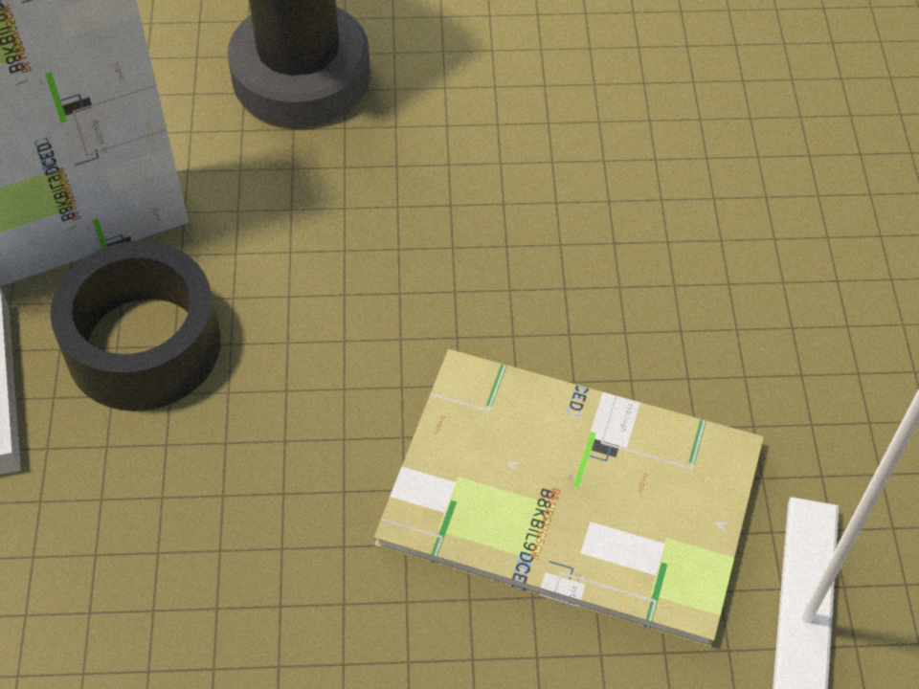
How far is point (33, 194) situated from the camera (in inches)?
37.69

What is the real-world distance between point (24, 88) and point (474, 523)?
38.0 cm

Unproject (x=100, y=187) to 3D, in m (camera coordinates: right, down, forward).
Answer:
(-0.240, -0.105, 0.979)

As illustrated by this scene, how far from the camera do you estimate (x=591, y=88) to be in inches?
44.13

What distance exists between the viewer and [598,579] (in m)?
0.884

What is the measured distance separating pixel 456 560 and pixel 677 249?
292mm

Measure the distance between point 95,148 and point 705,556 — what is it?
18.37 inches

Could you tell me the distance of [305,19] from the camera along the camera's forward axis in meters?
1.034

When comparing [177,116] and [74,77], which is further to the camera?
[177,116]

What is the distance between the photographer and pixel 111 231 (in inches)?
40.05

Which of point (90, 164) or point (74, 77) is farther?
point (90, 164)

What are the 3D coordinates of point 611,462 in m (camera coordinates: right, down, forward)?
(0.096, 0.075, 0.929)

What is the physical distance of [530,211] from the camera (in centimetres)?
105.5

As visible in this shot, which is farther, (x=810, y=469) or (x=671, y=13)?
(x=671, y=13)

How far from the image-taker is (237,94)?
110.0 cm

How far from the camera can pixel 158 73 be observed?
1126 mm

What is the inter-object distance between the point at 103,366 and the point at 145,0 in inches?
15.00
